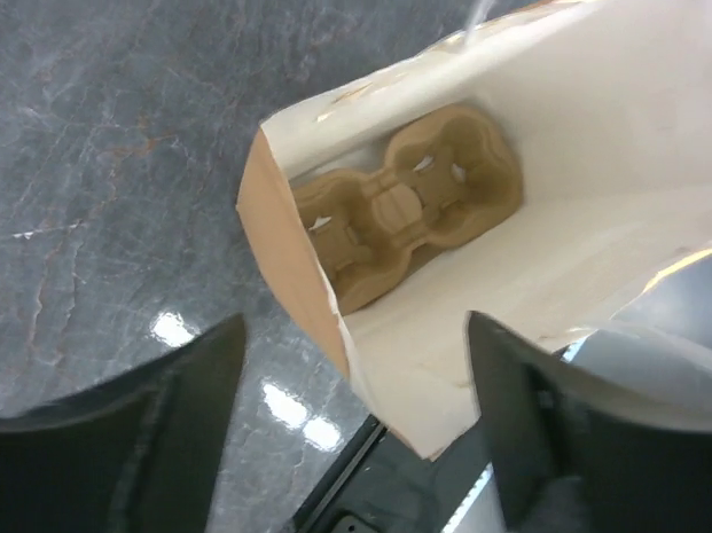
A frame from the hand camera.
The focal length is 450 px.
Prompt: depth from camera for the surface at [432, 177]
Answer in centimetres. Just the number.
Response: 39.6

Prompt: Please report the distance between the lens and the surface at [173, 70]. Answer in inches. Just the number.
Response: 14.2

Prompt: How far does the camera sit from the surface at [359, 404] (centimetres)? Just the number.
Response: 42.0

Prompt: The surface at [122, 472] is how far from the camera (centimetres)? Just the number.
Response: 7.1

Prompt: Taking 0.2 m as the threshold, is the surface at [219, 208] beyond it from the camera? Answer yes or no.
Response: yes

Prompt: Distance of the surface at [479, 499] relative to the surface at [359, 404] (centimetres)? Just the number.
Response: 17.2

